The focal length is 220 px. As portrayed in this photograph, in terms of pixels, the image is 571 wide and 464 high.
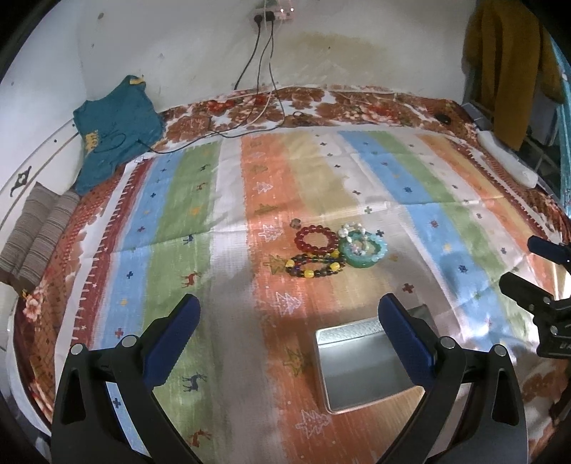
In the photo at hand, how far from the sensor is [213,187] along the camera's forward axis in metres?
0.46

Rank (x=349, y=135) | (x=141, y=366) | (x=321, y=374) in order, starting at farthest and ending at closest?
(x=349, y=135) → (x=321, y=374) → (x=141, y=366)

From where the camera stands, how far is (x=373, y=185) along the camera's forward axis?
462 mm

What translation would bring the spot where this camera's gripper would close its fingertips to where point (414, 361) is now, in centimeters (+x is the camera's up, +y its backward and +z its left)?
(-1.5, 6.4, -5.0)

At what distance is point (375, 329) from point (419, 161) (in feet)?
1.78

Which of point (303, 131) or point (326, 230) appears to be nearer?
point (326, 230)

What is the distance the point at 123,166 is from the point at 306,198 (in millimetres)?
630

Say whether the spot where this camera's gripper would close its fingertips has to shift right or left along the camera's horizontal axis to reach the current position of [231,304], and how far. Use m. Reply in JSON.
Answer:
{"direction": "left", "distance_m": 0.079}

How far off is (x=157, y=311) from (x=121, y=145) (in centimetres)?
67.1

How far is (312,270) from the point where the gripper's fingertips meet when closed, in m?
0.20

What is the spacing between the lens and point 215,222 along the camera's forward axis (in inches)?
15.37

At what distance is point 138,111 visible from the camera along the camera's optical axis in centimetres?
65.6

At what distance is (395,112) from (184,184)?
884 millimetres

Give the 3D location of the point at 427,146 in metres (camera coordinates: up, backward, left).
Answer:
(0.322, -0.635, -0.499)

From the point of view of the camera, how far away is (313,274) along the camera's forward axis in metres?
0.31

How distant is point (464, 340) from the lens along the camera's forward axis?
0.22 metres

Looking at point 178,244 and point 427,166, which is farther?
point 427,166

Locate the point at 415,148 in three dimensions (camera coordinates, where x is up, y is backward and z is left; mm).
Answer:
(293, -611, -428)

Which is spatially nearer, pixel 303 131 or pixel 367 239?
pixel 367 239

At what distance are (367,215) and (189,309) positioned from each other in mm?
368

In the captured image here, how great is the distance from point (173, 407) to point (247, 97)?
1.04 meters

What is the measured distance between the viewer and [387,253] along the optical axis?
0.34 metres

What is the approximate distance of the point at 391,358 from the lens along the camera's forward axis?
22.9 centimetres

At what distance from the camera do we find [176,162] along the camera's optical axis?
551 millimetres

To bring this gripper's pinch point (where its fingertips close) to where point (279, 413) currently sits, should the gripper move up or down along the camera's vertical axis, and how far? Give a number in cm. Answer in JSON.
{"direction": "down", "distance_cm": 16.4}

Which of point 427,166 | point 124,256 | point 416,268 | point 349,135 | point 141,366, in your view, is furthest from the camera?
point 349,135

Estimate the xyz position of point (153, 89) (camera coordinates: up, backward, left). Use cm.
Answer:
(68.7, -71.5, 63.9)
